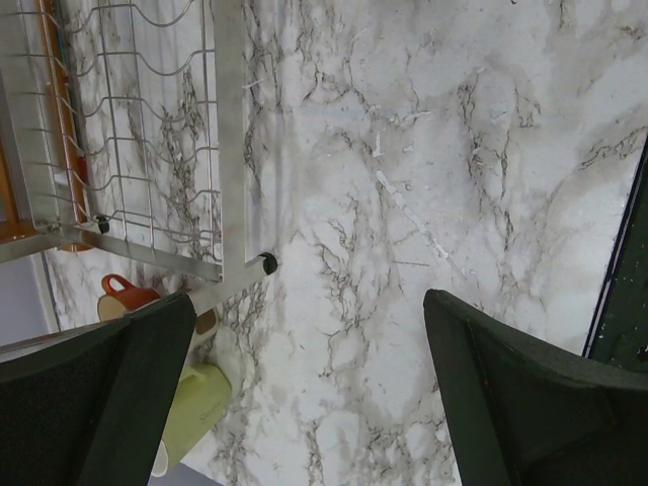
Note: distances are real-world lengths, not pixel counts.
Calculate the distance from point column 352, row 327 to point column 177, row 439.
8.4 inches
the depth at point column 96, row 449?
3.4 inches
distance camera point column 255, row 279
15.3 inches
